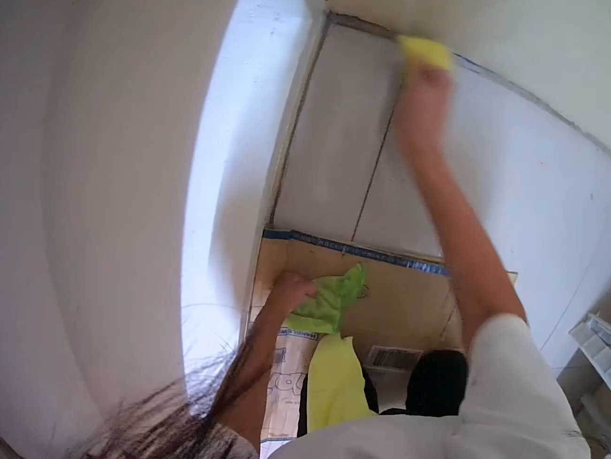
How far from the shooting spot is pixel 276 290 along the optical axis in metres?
0.518

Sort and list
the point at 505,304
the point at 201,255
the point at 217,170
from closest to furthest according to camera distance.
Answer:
the point at 505,304, the point at 217,170, the point at 201,255

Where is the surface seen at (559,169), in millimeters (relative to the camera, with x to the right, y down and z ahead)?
(503, -116, 404)

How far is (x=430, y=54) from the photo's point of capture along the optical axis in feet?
0.998

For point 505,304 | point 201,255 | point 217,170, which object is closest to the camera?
point 505,304

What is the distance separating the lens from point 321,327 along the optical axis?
493 millimetres

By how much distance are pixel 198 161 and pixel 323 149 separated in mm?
729

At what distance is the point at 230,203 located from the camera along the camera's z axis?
414mm

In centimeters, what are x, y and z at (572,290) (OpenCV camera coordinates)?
(64.3, 16.5, 47.1)

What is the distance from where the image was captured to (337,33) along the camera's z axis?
957 mm

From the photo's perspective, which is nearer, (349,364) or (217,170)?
(217,170)

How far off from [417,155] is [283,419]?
28.18 inches

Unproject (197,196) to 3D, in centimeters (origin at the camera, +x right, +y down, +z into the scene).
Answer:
(-16.7, -4.8, 41.8)

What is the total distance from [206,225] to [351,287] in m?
0.273

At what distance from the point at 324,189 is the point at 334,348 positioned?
26.49 inches

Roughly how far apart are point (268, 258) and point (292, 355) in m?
0.242

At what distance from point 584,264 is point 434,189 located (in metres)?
0.558

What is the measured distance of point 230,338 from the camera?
1.637 ft

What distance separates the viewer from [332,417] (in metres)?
0.403

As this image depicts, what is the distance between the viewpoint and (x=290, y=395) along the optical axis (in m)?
0.637

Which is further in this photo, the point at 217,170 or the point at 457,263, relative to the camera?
the point at 217,170

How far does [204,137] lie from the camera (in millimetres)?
388

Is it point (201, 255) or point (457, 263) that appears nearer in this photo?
point (457, 263)
